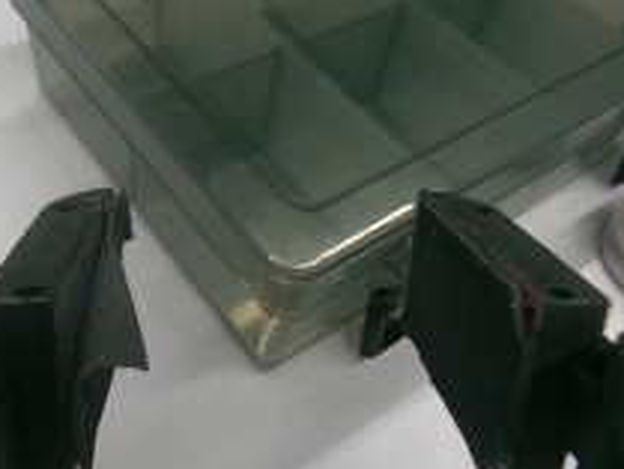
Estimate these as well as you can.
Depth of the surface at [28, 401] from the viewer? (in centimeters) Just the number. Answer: 7.5
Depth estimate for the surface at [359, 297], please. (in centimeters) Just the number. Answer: 15.9
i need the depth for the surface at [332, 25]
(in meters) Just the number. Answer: 0.193
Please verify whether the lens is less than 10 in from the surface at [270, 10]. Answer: Yes
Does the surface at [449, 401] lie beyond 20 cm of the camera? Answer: No
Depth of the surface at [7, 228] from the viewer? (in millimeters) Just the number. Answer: 174
